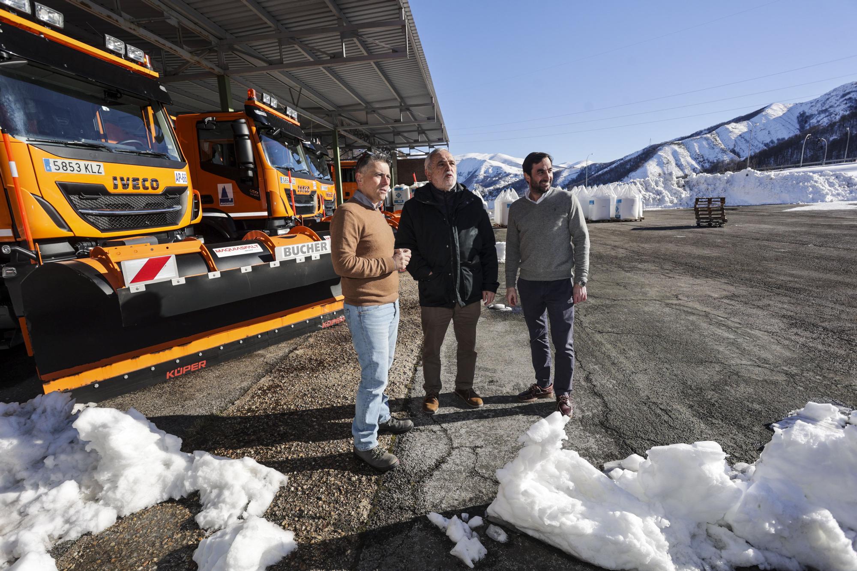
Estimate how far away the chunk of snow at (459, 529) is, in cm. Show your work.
Edges: (452, 517), (470, 538)
Actual size: about 13.8 cm
Size in the image = sqrt((470 - 452)^2 + (538 - 517)^2) = 28 px
Focal length: about 420 px
Depth = focal length * actual size / size in the image = 420 * 13.8 / 28 = 207.0 cm
